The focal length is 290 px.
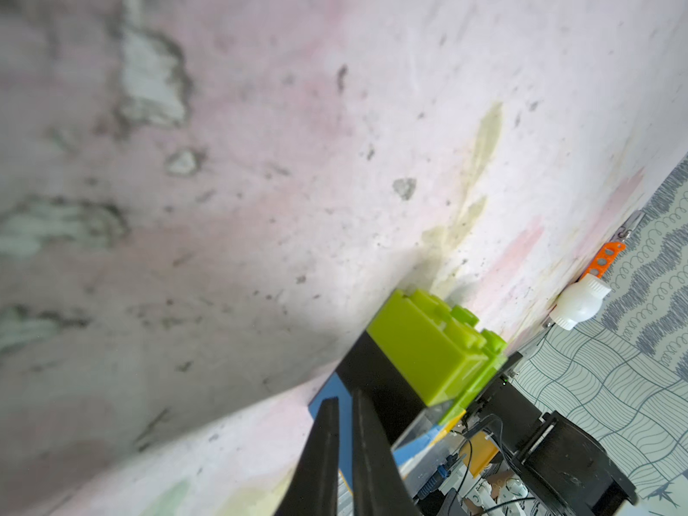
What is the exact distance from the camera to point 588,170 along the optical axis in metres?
0.165

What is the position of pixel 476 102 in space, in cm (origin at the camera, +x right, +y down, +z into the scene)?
(3.4, -3.8, 7.4)

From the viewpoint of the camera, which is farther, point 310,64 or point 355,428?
point 355,428

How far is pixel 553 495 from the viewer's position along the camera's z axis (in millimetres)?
302

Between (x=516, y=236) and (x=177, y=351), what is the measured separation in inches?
6.17

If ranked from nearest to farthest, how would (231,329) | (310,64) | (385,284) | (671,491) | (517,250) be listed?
(310,64) < (231,329) < (385,284) < (517,250) < (671,491)

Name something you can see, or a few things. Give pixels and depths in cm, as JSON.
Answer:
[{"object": "white pipe fitting", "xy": [579, 306], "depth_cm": 37.2}, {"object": "green brick", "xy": [427, 349], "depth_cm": 9.4}]

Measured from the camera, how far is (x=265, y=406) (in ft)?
0.310

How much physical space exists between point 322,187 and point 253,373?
52 millimetres

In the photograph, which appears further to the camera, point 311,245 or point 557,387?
point 557,387

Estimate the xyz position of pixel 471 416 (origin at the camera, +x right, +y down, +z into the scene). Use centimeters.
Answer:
(16.8, 19.5, 38.2)

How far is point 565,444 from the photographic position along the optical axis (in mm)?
311

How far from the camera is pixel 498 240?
0.139 metres

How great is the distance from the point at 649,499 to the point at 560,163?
28.77 inches

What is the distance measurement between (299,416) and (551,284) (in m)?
0.302

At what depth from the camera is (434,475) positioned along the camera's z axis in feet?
2.239

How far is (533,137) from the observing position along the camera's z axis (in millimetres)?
103

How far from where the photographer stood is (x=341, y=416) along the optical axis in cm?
10.3
